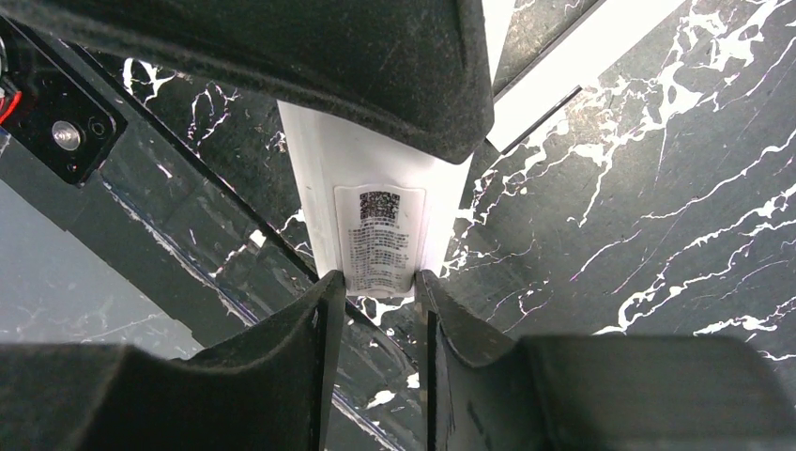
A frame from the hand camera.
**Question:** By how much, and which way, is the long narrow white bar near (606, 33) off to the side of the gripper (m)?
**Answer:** 0.109 m right

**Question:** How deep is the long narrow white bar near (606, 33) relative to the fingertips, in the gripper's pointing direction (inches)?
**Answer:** 4.4 in

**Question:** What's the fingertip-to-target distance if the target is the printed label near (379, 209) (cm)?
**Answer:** 4.7 cm

